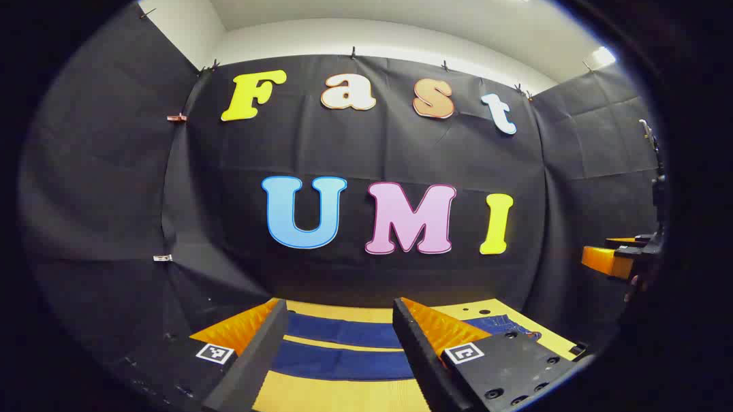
Checking: how far is pixel (274,46) from my camera right now?
800 millimetres
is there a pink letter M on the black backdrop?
Yes, a pink M is on the backdrop in the lower row of letters.
In this picture, how far from the camera is pixel (451,198)?
842 millimetres
quick q: the jeans at pixel (341,362) farther from cam than pixel (390,80)? Reply YES or NO.
NO
Say how much deeper pixel (287,140) sits than pixel (220,350).
739 millimetres
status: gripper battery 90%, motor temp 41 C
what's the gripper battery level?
The gripper battery is at 90%.
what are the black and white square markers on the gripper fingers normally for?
They let a camera track the position of the gripper fingers.
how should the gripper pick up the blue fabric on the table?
pinch a fold, lift gently
